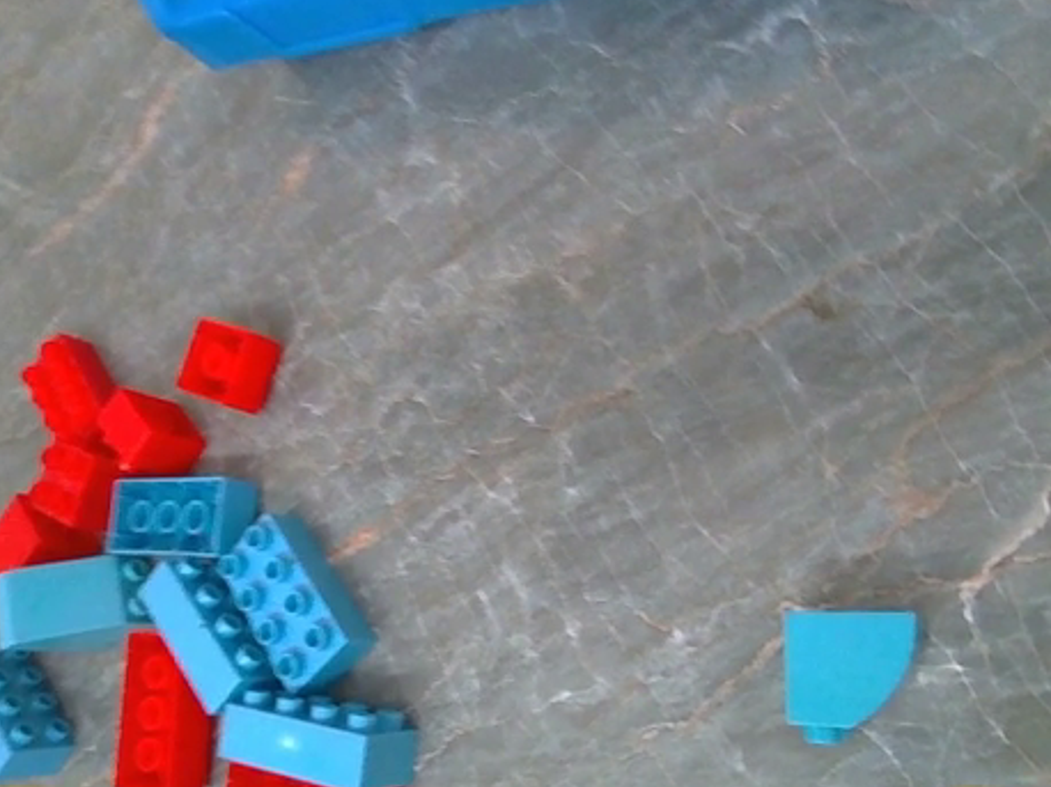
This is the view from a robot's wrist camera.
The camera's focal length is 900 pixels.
(1) Is the width of the light blue studded plastic brick at <345, 746> too great for fingers that open to 1.6 cm? Yes or no?
Solution: yes
(2) In terms of width, is the light blue six-stud lego at <310, 627> larger than 6.8 cm? Yes or no?
Solution: no
(3) Hey, the place where the light blue studded plastic brick at <345, 746> is: how would the light blue six-stud lego at <310, 627> have to move to get there, in the camera's left/right, up/down and forward/back? Roughly is fine.
Solution: right by 2 cm, down by 4 cm, back by 3 cm
